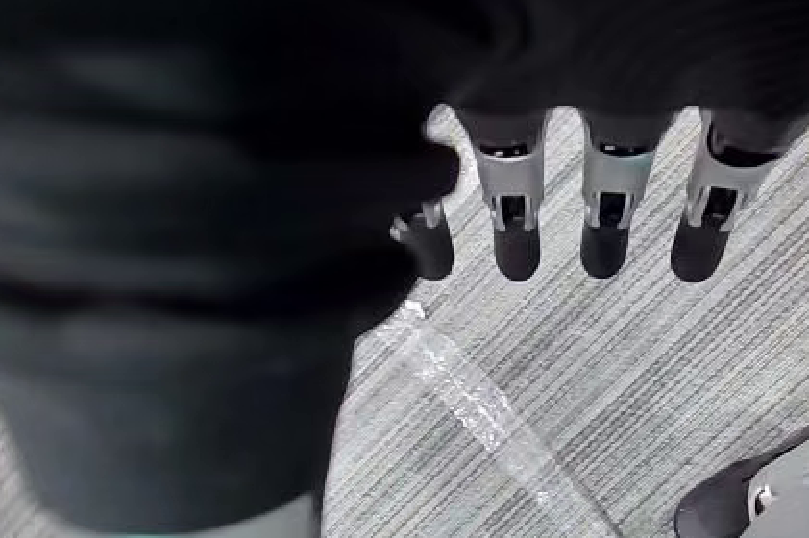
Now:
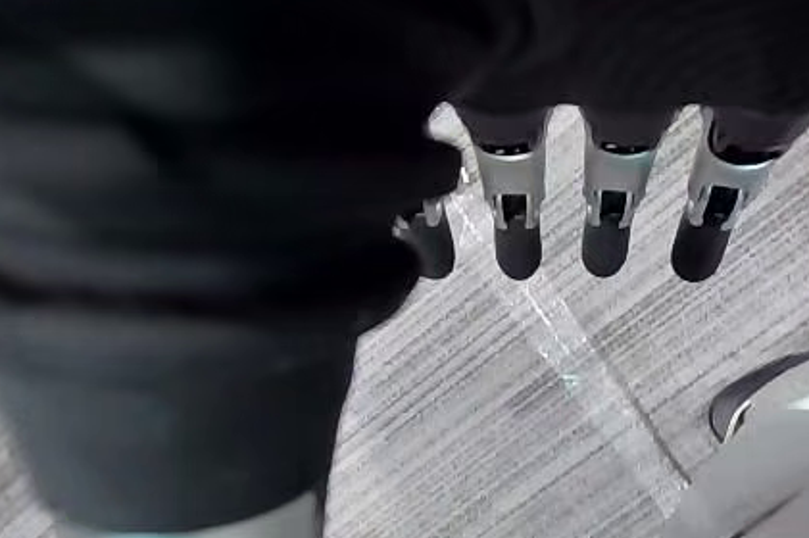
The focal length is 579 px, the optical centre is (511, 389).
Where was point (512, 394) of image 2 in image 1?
[487, 515]
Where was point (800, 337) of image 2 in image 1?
[747, 440]
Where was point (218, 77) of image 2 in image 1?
on the gripper
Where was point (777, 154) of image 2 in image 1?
on the gripper
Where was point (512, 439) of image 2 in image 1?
out of view
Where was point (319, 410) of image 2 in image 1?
on the gripper
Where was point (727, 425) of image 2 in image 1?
[691, 534]
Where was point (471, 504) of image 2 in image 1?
out of view
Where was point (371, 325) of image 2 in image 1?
on the gripper
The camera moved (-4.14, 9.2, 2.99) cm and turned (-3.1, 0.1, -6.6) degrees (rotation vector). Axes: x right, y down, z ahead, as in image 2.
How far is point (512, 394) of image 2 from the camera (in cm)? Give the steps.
In image 1: (487, 515)
Lens distortion: small
With the camera's turn undone = (487, 515) rotated by (3.1, -0.1, 6.6) degrees = (474, 479)
Disparity in y = 479 - 394 = 85 px
Pixels from centre = 479 - 389 = 90 px
Depth = (focal length · move down - pixels from centre · move ahead) / disparity = (579 · 9.2 - 90 · 2.99) / 85 = (5326.8 - 269.1) / 85 = 5057.7 / 85 = 59.5 cm
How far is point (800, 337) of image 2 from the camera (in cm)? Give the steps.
In image 1: (747, 440)
Lens distortion: small
With the camera's turn undone = (747, 440) rotated by (3.1, -0.1, 6.6) degrees = (739, 435)
Disparity in y = 435 - 337 = 98 px
Pixels from centre = 435 - 389 = 46 px
Depth = (focal length · move down - pixels from centre · move ahead) / disparity = (579 · 9.2 - 46 · 2.99) / 98 = (5326.8 - 137.54) / 98 = 5189.26 / 98 = 53.0 cm
